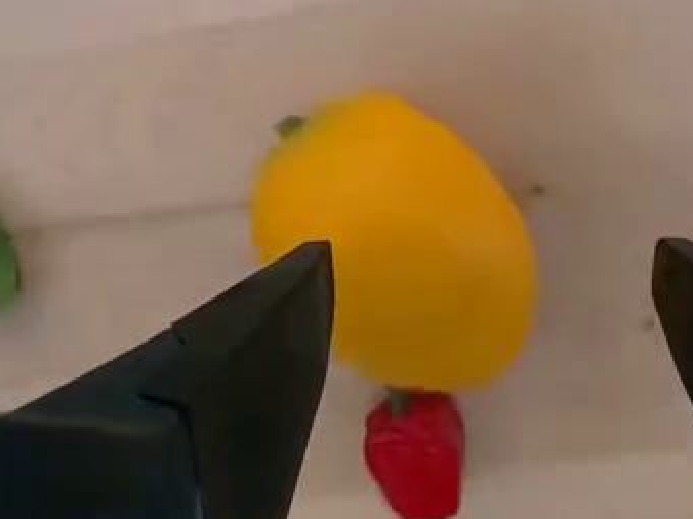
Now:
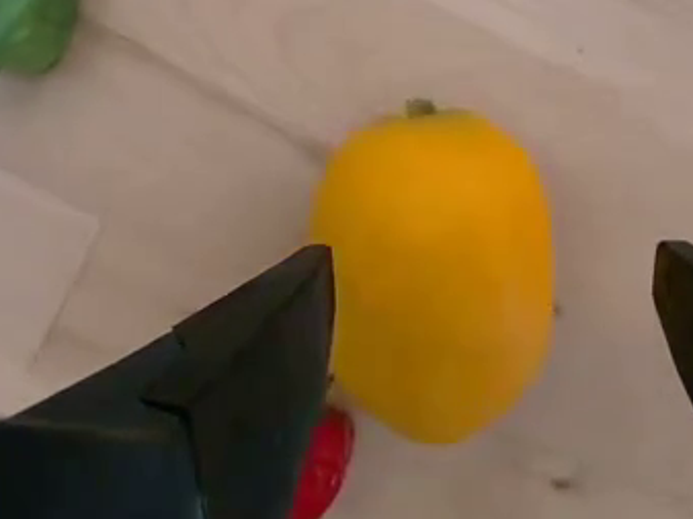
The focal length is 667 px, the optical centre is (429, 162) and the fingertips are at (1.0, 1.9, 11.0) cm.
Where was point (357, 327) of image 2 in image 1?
[359, 336]
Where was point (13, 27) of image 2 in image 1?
out of view
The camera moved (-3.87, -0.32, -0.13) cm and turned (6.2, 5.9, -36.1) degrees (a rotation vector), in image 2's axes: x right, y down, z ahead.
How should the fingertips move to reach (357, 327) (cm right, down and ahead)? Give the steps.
In image 1: (359, 336)
Lens distortion: small
With the camera's turn undone = (359, 336) rotated by (-6.2, -5.9, 36.1) degrees = (172, 314)
Shift in x = 172 - 357 = -185 px
Pixels from centre = 172 - 429 = -257 px
Depth = (focal length × move right - pixels from centre × move ahead) / shift = (667 × (-3.87) - (-257) × (-0.13)) / (-185) = (-2581.29 - 33.41) / (-185) = -2614.7 / (-185) = 14.1 cm
Right of the camera = (x - centre x) × depth / focal length = (357 - 429) × 14.1 / 667 = -1.5 cm
Down from the camera = (y - centre y) × depth / focal length = (327 - 162) × 14.1 / 667 = 3.5 cm
From the fingertips = (right, down, depth) - fingertips = (-1.5, 3.5, 14.1) - (1.0, 1.9, 11.0) = (-2.5, 1.6, 3.1) cm
If I closed now, would that point be between the fingertips? no
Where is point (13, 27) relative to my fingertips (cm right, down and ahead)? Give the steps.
In image 1: out of view, so can't triangulate
Depth by eye ≈ 15.7 cm
Right of the camera = (x - centre x) × depth / focal length = (13 - 429) × 15.7 / 667 = -9.8 cm
Down from the camera = (y - centre y) × depth / focal length = (27 - 162) × 15.7 / 667 = -3.2 cm
From the fingertips = (right, down, depth) - fingertips = (-9.8, -3.2, 15.7) - (1.0, 1.9, 11.0) = (-10.8, -5.1, 4.7) cm
If I closed now, would that point be between the fingertips? no
